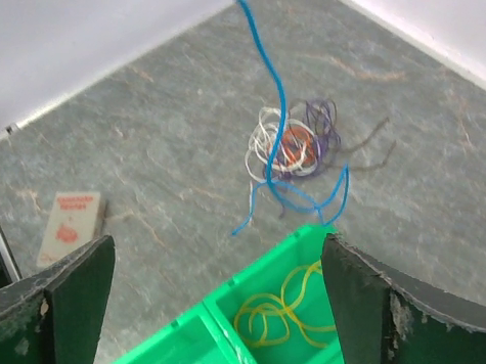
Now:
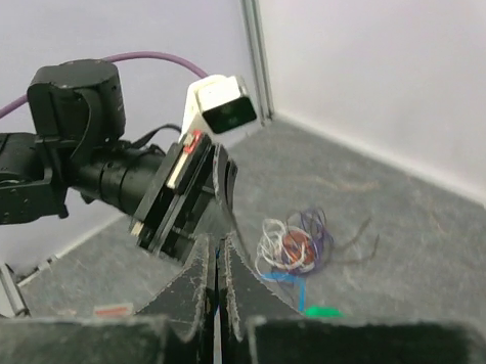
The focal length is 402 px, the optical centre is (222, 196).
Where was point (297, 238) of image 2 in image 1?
[298, 135]
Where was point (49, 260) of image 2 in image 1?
[9, 129]
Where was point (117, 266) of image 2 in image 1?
[85, 145]
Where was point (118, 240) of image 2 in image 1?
[87, 113]
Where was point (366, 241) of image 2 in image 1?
[379, 146]
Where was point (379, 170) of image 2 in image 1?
[408, 56]
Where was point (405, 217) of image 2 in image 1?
[430, 121]
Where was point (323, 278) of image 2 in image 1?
[322, 185]
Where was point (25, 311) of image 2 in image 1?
out of view
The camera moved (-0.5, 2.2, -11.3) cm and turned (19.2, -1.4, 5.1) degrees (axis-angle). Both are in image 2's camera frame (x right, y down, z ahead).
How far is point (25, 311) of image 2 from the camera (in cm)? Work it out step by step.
Match in image 1: out of view, so can't triangulate
Estimated depth ≈ 71.7 cm
